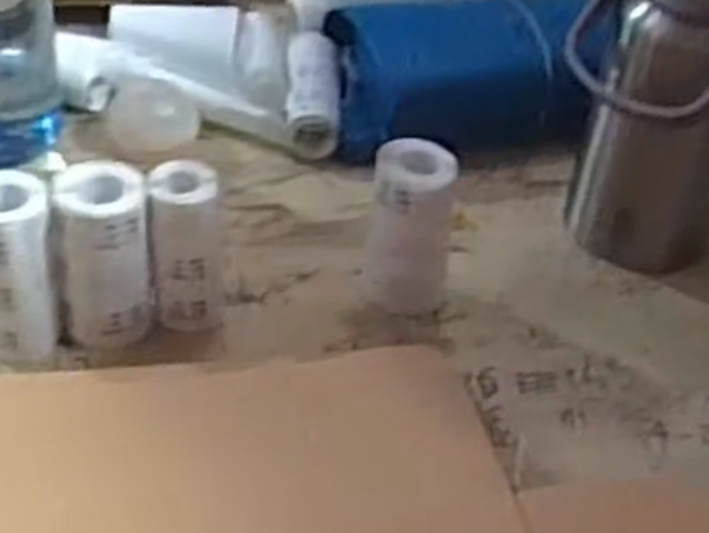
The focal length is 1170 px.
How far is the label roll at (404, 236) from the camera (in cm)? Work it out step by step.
Edges: (420, 138), (399, 315)
Physical span ≈ 10.3 cm
Span in the image = √((420 − 399)² + (315 − 138)²) = 178 px
Distance from the camera = focal length × physical span / span in the image = 1170 × 10.3 / 178 = 67.7 cm
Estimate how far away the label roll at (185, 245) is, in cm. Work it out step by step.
Edges: (182, 159), (190, 331)
Physical span ≈ 9.7 cm
Span in the image = √((190 − 182)² + (331 − 159)²) = 172 px
Distance from the camera = focal length × physical span / span in the image = 1170 × 9.7 / 172 = 66.0 cm
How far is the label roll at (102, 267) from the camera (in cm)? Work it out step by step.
Edges: (96, 160), (109, 350)
Physical span ≈ 10.6 cm
Span in the image = √((109 − 96)² + (350 − 160)²) = 190 px
Distance from the camera = focal length × physical span / span in the image = 1170 × 10.6 / 190 = 65.3 cm
